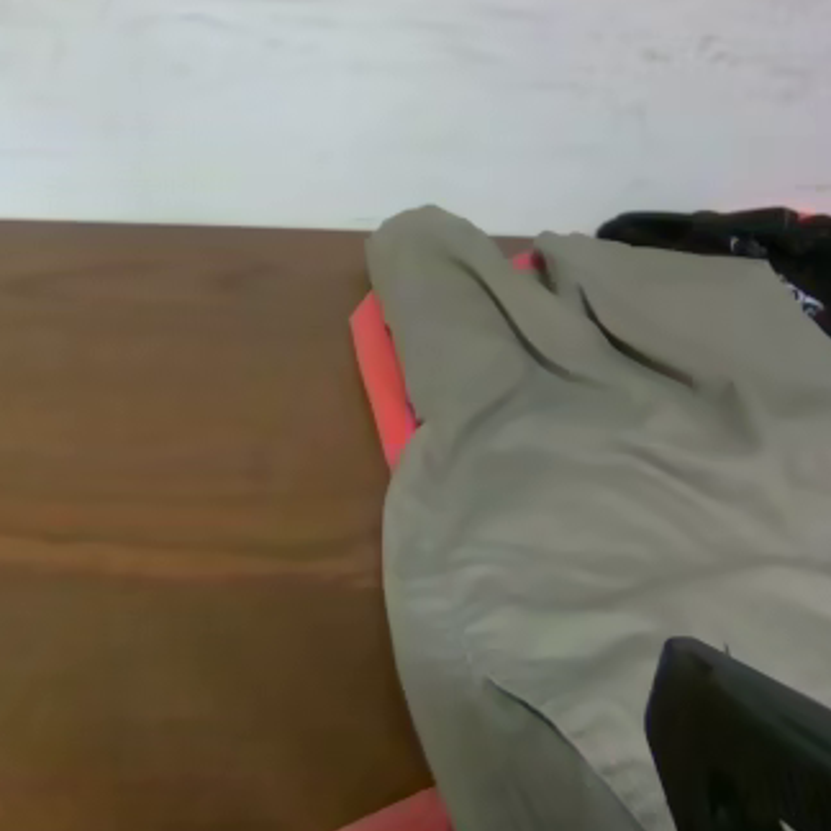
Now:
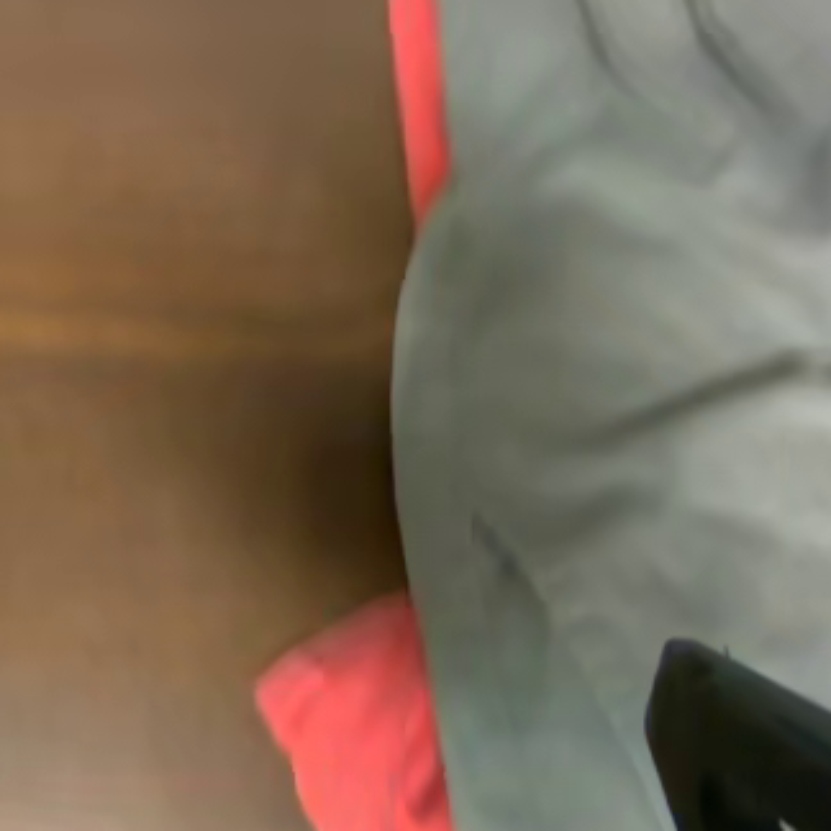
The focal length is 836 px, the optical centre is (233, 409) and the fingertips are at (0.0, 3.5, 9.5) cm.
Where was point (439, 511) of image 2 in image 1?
[446, 677]
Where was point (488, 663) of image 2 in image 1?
[521, 812]
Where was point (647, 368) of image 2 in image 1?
[627, 559]
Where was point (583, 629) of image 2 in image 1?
[620, 768]
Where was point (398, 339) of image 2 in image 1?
[385, 545]
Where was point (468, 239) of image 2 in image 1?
[438, 469]
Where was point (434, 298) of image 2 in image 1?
[414, 512]
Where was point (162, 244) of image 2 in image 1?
[162, 492]
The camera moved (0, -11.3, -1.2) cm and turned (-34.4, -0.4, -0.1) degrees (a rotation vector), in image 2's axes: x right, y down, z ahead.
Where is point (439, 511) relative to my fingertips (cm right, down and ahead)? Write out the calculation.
In image 1: (446, 677)
Lens distortion: small
With the camera's turn undone = (446, 677) rotated by (34.4, 0.4, 0.1) degrees = (451, 160)
Shift in y = 160 - 511 = -351 px
Pixels from centre = 160 - 409 = -249 px
Depth = (focal length * move down - pixels from centre * move ahead) / shift = (836 * (-11.3) - (-249) * (-1.2)) / (-351) = (-9446.8 - 298.8) / (-351) = -9745.6 / (-351) = 27.8 cm
Right of the camera = (x - centre x) * depth / focal length = (439 - 233) * 27.8 / 836 = 6.9 cm
Down from the camera = (y - centre y) * depth / focal length = (511 - 409) * 27.8 / 836 = 3.4 cm
Offset = (right, down, depth) - fingertips = (6.9, 3.4, 27.8) - (0.0, 3.5, 9.5) = (6.9, -0.1, 18.3) cm
Between the fingers? no
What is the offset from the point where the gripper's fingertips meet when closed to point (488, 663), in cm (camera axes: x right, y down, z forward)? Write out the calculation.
In image 1: (521, 812)
Lens distortion: small
With the camera's turn undone = (521, 812) rotated by (34.4, 0.4, 0.1) degrees = (501, 282)
Shift in y = 282 - 663 = -381 px
Pixels from centre = 282 - 409 = -127 px
Depth = (focal length * move down - pixels from centre * move ahead) / shift = (836 * (-11.3) - (-127) * (-1.2)) / (-381) = (-9446.8 - 152.4) / (-381) = -9599.2 / (-381) = 25.2 cm
Right of the camera = (x - centre x) * depth / focal length = (488 - 233) * 25.2 / 836 = 7.7 cm
Down from the camera = (y - centre y) * depth / focal length = (663 - 409) * 25.2 / 836 = 7.7 cm
Offset = (right, down, depth) - fingertips = (7.7, 7.7, 25.2) - (0.0, 3.5, 9.5) = (7.7, 4.2, 15.7) cm
Between the fingers? no
